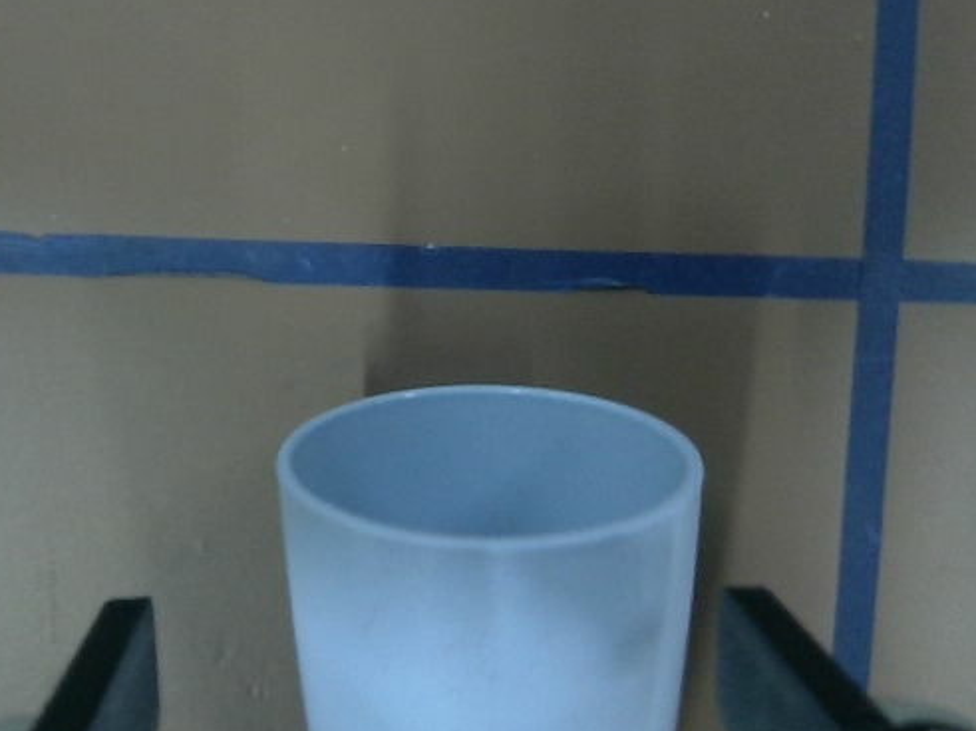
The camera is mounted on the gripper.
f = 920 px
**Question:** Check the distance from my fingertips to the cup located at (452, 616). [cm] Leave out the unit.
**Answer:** 1.4

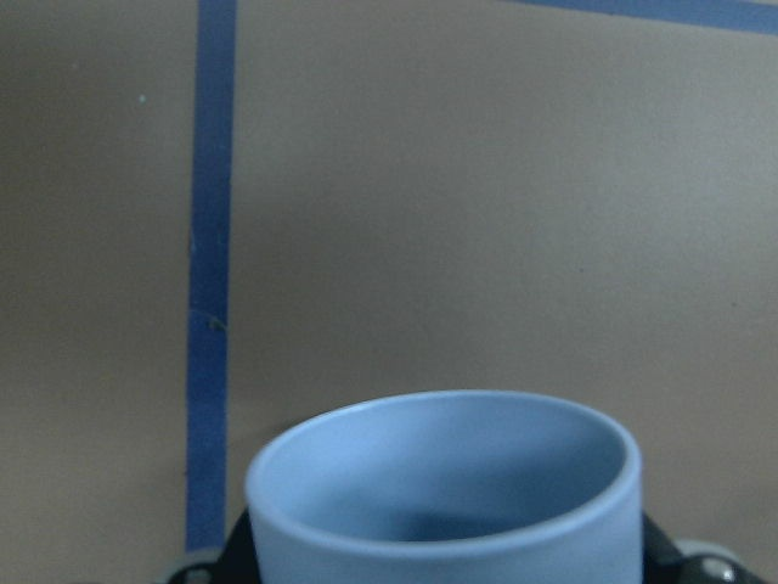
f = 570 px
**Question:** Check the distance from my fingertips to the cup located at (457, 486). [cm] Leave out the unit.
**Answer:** 0.8

